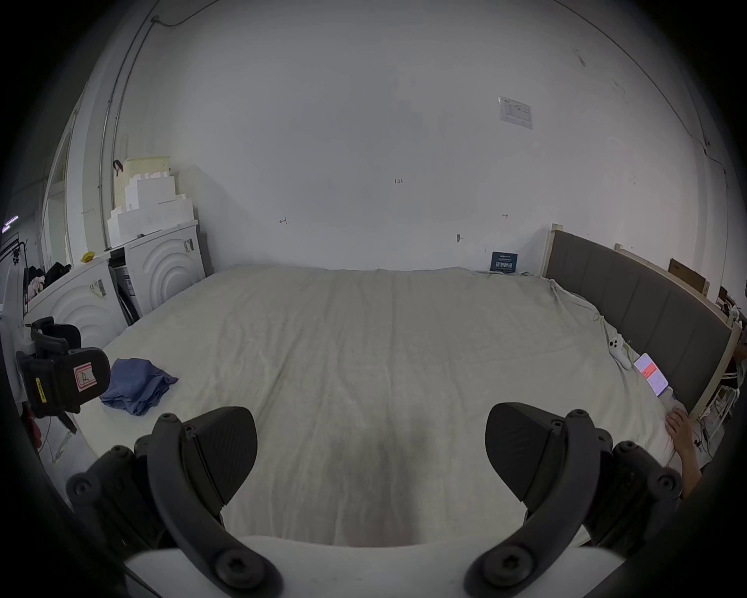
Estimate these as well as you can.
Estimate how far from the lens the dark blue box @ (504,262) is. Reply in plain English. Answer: Depth: 116.4 cm.
